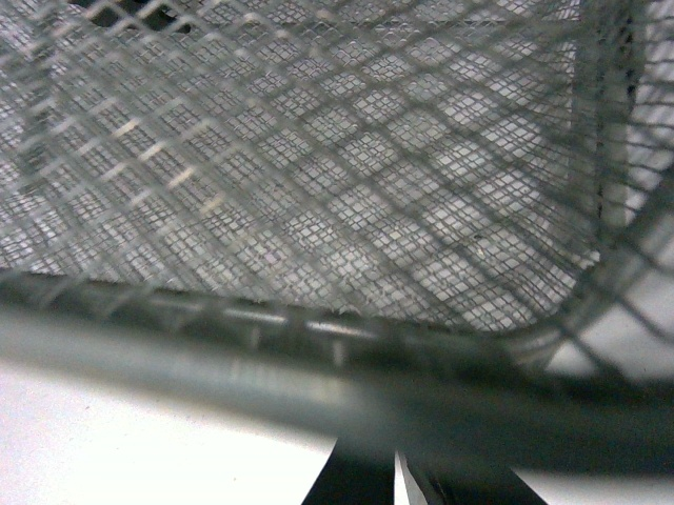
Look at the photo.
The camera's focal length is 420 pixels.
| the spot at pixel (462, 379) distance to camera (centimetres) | 8.8 |
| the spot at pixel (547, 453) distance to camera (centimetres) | 7.7 |
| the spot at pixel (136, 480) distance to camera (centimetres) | 19.0 |
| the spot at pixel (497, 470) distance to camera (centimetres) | 6.0 |
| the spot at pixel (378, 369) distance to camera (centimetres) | 8.6 |
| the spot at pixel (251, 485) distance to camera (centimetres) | 17.8 |
